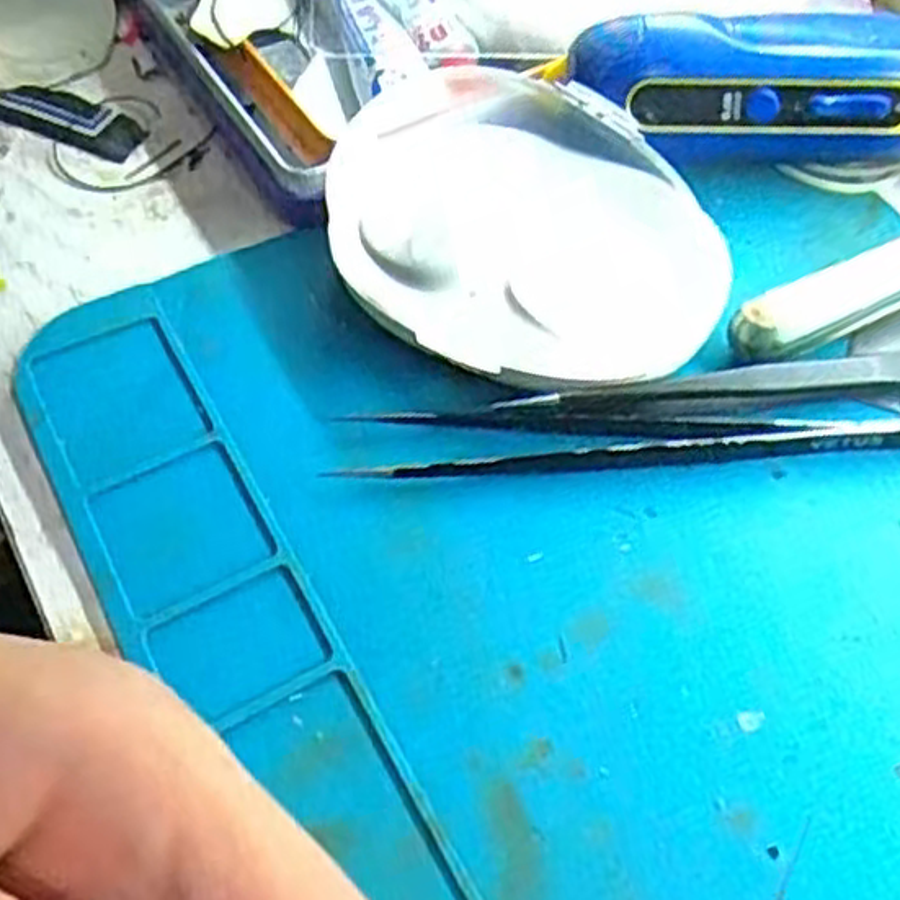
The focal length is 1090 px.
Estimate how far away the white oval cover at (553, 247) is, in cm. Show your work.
Opposite edges: (326, 240), (725, 240)
Actual span ~ 8.7 cm
Apparent span = 725 - 326 = 399 px
Distance from the camera = focal length * actual span / apparent span = 1090 * 8.7 / 399 = 23.8 cm
